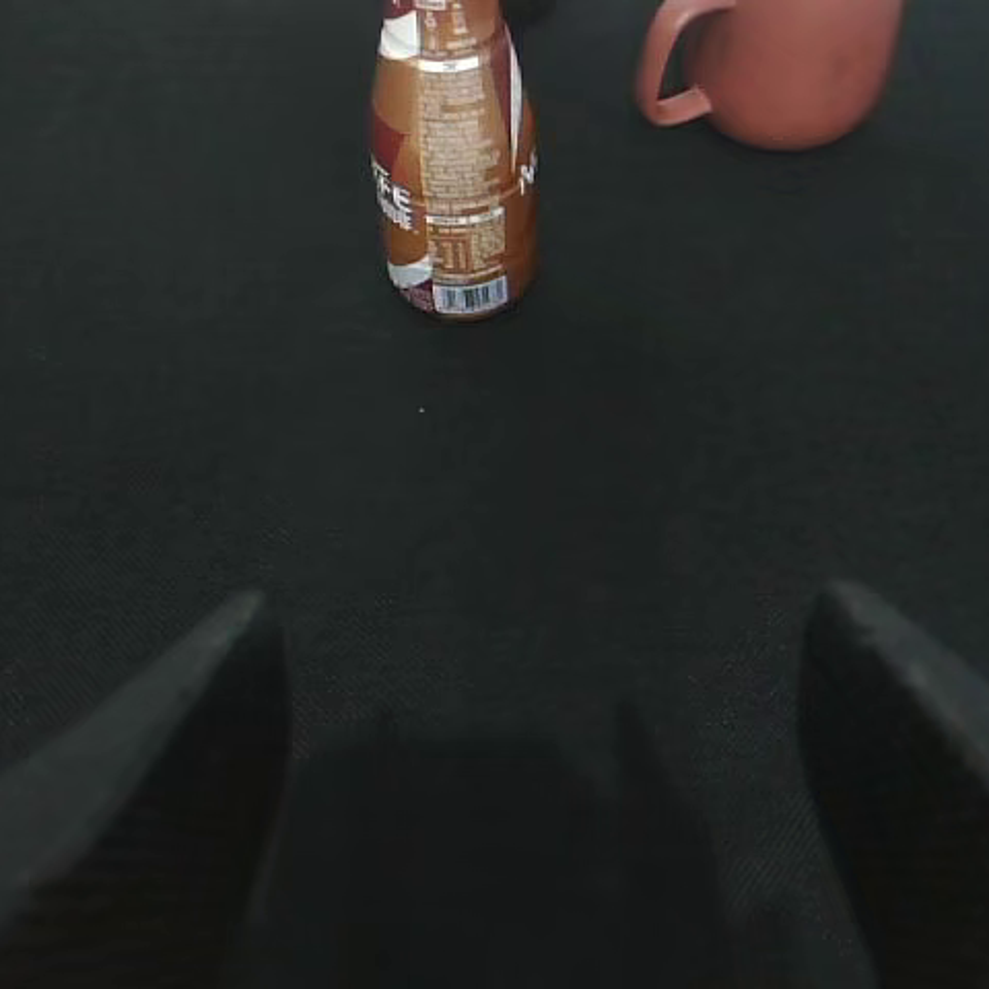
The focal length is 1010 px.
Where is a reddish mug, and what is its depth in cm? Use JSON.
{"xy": [781, 60], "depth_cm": 39.7}
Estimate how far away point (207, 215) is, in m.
0.399
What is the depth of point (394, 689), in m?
0.286
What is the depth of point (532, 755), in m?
0.275
